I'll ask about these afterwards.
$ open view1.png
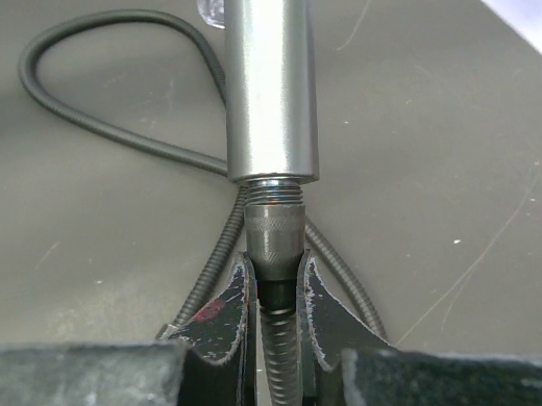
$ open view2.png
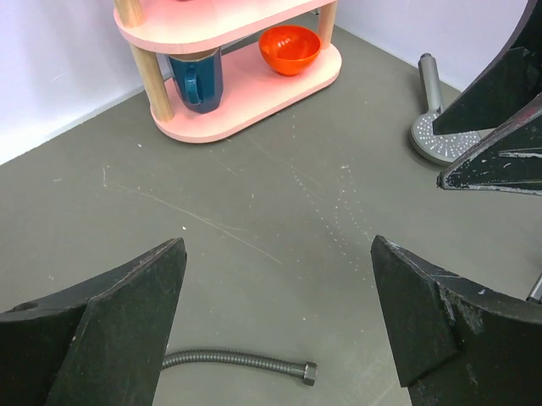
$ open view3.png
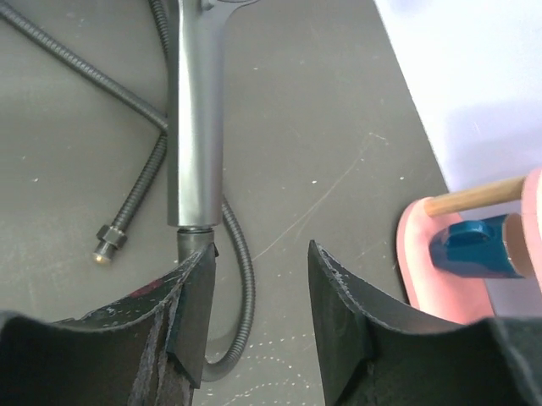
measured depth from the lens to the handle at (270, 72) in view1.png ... 0.137 meters
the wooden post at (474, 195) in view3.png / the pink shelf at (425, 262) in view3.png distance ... 0.116 meters
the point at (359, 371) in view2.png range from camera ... 0.385 meters
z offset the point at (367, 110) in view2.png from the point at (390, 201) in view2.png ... 0.110 meters
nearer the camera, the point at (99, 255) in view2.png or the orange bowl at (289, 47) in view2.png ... The point at (99, 255) in view2.png
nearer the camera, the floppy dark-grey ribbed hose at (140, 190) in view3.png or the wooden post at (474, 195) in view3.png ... The floppy dark-grey ribbed hose
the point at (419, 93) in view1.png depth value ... 0.473 meters
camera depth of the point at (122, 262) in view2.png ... 0.449 meters
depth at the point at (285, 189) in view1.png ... 0.136 meters
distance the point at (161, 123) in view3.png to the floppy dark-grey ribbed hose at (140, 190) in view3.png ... 0.078 meters
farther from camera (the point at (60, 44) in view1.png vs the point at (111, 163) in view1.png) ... The point at (60, 44) in view1.png
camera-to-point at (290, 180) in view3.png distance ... 0.427 meters
